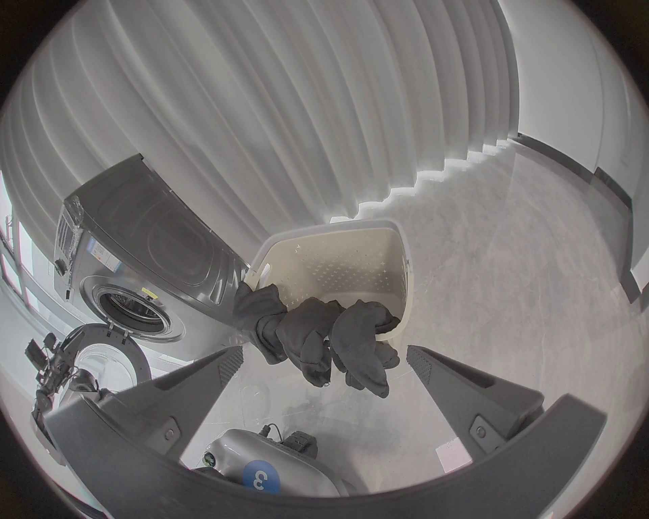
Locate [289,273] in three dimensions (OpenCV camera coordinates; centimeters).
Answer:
(-11.2, 4.8, 55.3)

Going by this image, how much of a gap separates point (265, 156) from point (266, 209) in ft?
0.787

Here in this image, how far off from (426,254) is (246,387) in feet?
2.993

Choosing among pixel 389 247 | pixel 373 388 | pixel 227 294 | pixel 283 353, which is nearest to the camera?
pixel 373 388

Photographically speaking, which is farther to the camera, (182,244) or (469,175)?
(469,175)

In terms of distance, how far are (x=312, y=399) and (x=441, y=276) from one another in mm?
617

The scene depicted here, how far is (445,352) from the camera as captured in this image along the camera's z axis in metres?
0.421

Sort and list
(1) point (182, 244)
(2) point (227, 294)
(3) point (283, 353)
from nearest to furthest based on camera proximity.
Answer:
(3) point (283, 353) → (1) point (182, 244) → (2) point (227, 294)

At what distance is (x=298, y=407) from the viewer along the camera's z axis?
48.0 centimetres

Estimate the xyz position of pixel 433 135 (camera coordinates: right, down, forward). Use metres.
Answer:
(0.575, -0.650, 0.714)

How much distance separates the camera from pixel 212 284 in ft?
1.931

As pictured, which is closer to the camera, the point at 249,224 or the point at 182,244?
the point at 182,244

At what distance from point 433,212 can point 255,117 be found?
0.860 meters

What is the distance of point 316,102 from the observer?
1.702 feet

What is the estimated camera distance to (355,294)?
0.653m

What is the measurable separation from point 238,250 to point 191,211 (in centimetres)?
29.5

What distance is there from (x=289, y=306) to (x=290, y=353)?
10.06 inches

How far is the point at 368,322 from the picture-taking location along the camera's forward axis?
23.3 centimetres

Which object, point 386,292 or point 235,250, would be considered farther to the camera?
point 235,250

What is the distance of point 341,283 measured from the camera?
2.072 feet

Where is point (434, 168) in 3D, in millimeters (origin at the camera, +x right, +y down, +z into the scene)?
(650, -536, 861)

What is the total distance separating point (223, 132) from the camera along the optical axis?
53.8 centimetres

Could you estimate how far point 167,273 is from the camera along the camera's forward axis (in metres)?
0.413
